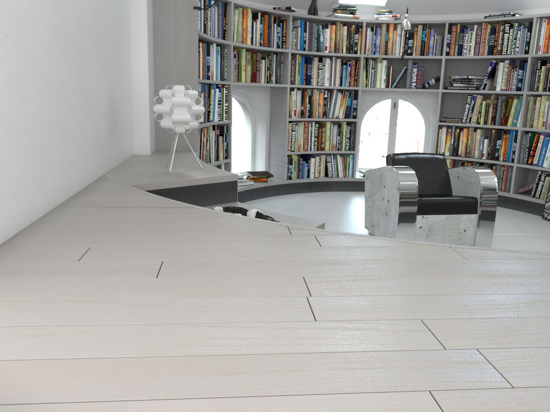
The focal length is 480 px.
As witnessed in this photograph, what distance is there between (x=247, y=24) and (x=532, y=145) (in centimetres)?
330

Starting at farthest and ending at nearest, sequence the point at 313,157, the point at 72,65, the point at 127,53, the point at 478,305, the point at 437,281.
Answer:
the point at 313,157 → the point at 127,53 → the point at 72,65 → the point at 437,281 → the point at 478,305

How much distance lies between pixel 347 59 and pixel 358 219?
7.59 ft

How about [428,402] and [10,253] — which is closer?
[428,402]

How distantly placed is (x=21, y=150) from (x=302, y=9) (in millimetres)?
4659

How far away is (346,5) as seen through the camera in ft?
18.1

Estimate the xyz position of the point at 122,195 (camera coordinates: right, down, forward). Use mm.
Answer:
(-719, 18, 2249)

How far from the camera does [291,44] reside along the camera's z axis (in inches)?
213

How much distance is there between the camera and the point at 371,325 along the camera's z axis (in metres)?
1.06

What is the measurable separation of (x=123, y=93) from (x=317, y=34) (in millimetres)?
2925

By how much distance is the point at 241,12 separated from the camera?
4.78 metres

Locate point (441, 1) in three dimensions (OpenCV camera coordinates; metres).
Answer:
(1.94, -2.22, 5.55)

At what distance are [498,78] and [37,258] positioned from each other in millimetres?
5218

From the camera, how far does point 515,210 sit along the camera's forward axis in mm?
5236

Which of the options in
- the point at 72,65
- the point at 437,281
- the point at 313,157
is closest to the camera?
the point at 437,281

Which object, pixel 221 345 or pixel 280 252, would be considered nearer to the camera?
pixel 221 345

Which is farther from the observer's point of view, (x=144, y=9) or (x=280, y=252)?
(x=144, y=9)

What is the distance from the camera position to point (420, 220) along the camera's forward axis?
3.61 meters

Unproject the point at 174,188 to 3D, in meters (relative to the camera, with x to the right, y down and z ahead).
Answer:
(-0.56, -0.02, 2.66)

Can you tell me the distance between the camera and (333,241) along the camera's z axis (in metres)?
1.65

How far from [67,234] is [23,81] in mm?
560

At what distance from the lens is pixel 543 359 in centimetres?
94

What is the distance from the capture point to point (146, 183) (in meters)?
2.55
